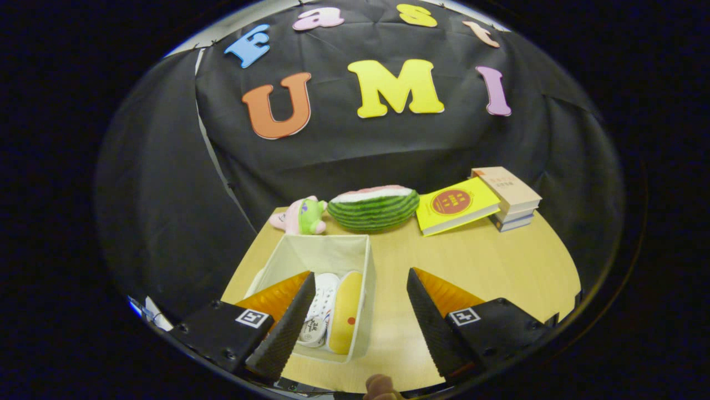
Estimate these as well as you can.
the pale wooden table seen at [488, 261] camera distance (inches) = 14.7
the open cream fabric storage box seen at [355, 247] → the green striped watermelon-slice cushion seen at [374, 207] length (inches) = 7.2
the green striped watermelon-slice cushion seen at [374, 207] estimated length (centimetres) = 27.8
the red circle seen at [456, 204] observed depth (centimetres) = 52.1
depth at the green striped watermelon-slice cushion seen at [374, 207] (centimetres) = 49.5
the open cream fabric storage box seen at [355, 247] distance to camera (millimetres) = 341
